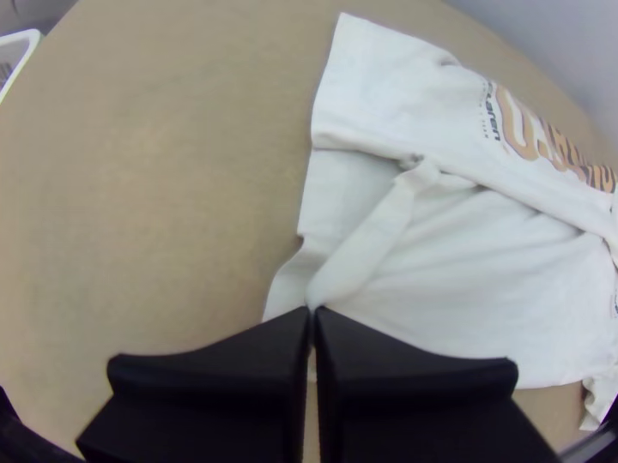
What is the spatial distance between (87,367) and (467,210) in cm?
27.7

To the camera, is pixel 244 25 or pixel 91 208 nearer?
pixel 91 208

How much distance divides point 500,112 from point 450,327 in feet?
0.69

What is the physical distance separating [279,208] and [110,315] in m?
0.12

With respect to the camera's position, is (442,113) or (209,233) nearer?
(209,233)

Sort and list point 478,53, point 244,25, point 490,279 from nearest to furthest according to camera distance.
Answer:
point 490,279 < point 244,25 < point 478,53

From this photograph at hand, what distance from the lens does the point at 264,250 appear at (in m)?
0.17

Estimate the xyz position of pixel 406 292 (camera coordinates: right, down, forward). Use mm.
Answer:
(59, 37, 170)

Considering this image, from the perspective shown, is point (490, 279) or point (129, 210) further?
point (490, 279)

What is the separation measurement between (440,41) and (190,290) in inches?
13.99

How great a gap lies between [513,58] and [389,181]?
0.38 m

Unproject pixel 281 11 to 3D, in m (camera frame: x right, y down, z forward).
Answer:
(-0.026, -0.207, 0.222)

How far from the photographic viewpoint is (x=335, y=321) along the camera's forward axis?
0.09m

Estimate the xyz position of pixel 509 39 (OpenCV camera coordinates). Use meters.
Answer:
(0.353, -0.342, 0.350)

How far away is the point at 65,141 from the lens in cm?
15.3

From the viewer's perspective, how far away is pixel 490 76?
10.96 inches

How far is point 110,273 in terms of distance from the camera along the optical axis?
0.15 metres

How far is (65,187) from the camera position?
14.8 cm

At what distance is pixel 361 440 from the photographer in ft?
0.11

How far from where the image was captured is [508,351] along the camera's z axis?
18.0cm

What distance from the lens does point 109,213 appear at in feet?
0.50

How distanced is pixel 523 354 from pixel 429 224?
0.15 metres

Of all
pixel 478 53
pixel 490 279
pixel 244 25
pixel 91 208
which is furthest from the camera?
pixel 478 53
